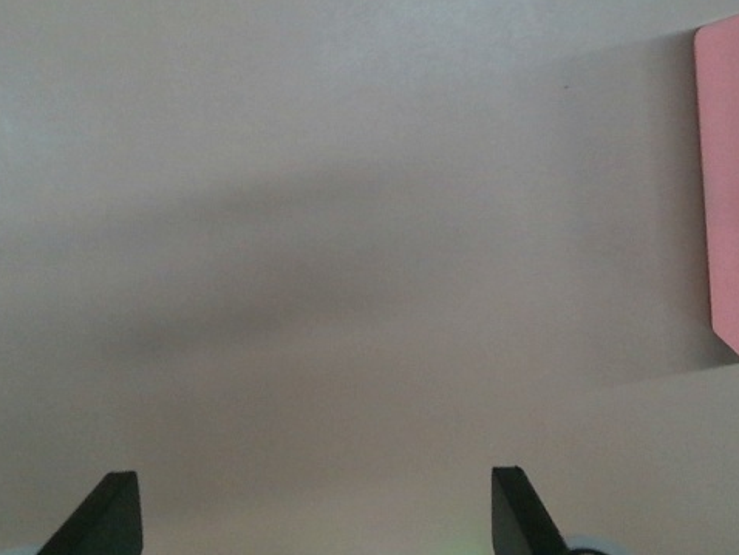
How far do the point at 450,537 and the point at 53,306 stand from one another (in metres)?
0.498

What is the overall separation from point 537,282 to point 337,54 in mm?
291

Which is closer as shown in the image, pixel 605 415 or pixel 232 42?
pixel 232 42

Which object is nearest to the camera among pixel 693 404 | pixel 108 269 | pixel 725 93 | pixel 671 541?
pixel 725 93

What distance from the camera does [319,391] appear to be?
0.632m

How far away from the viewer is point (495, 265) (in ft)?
1.943

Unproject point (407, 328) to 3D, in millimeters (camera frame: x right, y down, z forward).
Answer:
(38, 51, 611)

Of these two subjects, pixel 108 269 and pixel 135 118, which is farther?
pixel 108 269

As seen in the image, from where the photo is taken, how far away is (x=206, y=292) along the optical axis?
23.60 inches

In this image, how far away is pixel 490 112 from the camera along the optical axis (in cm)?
55.0

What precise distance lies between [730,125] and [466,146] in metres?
0.222

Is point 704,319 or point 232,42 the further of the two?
point 704,319

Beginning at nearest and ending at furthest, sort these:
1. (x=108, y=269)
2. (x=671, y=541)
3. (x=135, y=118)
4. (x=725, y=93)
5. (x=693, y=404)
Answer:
(x=725, y=93) → (x=135, y=118) → (x=108, y=269) → (x=693, y=404) → (x=671, y=541)

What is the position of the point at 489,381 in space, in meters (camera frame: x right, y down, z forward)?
(0.124, 0.107, 0.629)

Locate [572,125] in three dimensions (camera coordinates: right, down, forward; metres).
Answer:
(0.189, -0.141, 0.554)

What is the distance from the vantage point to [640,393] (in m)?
0.634

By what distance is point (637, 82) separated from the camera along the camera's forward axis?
543mm

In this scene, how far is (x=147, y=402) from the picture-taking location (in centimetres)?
63.4

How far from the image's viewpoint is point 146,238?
58.2 cm

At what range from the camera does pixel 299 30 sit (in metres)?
0.527

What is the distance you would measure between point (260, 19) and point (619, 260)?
0.410 metres

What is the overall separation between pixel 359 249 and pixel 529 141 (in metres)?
0.190

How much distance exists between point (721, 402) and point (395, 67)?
485 mm
